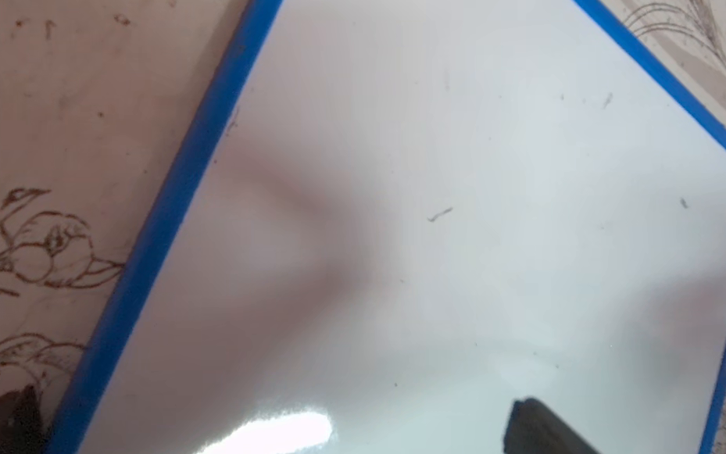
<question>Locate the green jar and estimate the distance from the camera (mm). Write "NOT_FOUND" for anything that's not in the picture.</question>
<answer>NOT_FOUND</answer>
<question>distance the point at column 388, row 218 and the point at column 84, row 110
Report lengths in mm.</question>
<answer>74 mm</answer>
